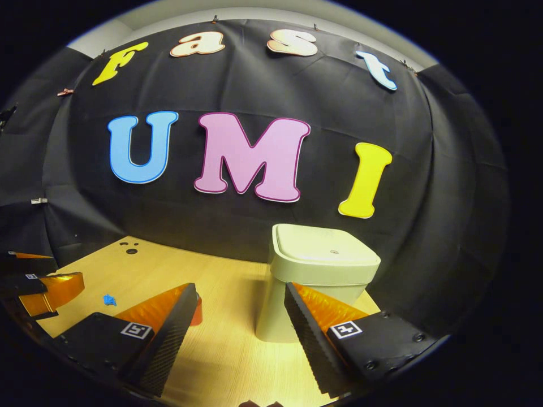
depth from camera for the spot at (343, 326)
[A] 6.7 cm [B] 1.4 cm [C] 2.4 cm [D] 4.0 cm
[A]
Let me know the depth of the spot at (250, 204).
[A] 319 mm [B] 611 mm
[B]
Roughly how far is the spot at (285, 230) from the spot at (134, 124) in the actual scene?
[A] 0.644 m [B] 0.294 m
[A]
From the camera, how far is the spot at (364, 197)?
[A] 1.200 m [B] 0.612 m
[B]
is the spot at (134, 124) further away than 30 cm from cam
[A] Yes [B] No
[A]
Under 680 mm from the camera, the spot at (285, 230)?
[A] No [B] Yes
[B]
